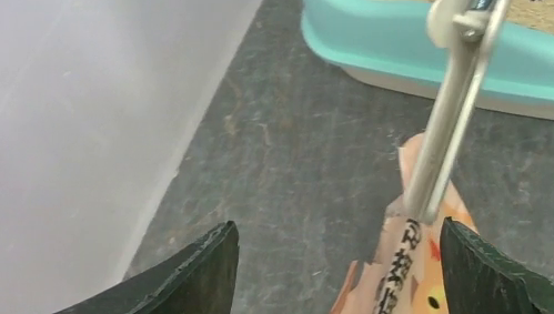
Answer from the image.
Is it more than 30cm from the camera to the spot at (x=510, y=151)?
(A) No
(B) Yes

B

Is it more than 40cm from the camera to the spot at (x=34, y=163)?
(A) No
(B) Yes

B

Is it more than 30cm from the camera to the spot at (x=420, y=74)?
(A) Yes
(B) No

A

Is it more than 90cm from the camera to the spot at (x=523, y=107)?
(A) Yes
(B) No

B

